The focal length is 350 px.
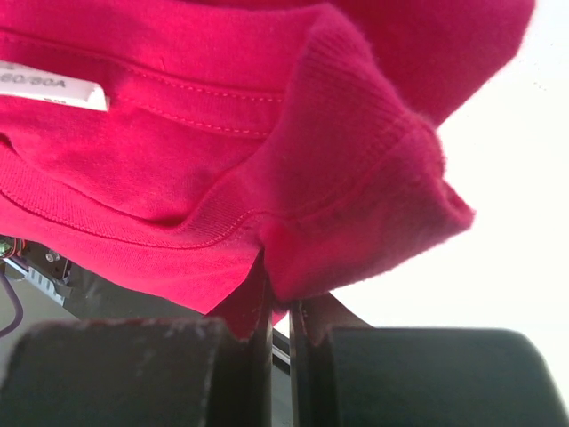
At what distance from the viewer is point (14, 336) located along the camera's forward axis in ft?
1.552

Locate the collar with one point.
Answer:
(356,178)

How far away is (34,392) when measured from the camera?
0.102 ft

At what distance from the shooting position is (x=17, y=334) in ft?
1.545

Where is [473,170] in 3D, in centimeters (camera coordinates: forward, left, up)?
(23.1, -12.7, 3.2)

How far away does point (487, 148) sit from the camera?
0.735ft

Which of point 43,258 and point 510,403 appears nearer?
point 510,403

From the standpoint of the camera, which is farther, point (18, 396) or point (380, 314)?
point (380, 314)

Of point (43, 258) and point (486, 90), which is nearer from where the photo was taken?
point (486, 90)

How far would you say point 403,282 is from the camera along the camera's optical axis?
27.7 cm

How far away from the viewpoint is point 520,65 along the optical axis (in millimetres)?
204

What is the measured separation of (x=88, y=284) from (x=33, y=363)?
40.9 cm

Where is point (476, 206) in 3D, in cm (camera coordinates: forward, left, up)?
(24.0, -13.3, 0.8)

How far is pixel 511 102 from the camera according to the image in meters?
0.211

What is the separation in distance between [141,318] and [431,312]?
0.295 metres

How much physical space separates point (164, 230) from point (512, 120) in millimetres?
213

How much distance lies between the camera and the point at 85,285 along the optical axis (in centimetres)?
39.0
